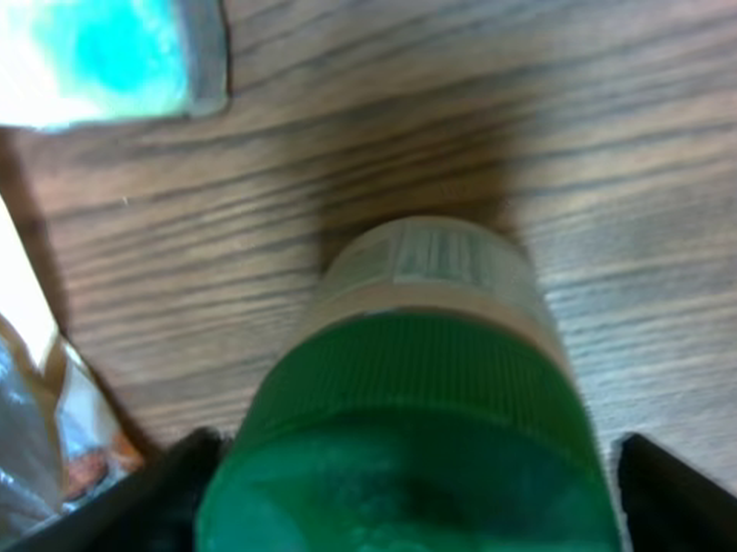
Operator: pointing at the green-lidded jar at (415,450): required horizontal and vertical move
Robot: left 0.002 m, up 0.026 m
Operator: How far is the green-lidded jar at (415,450) from where the picture was taken?
Robot: 0.061 m
